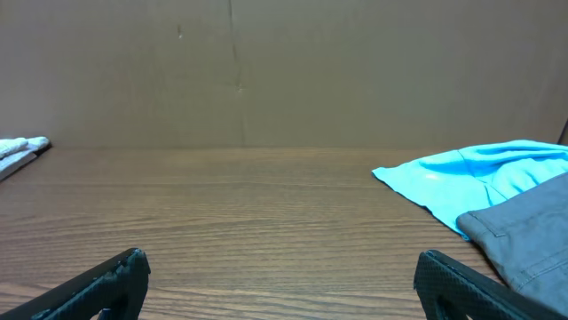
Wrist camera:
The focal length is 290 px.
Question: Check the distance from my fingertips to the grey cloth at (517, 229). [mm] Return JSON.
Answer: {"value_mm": 355}

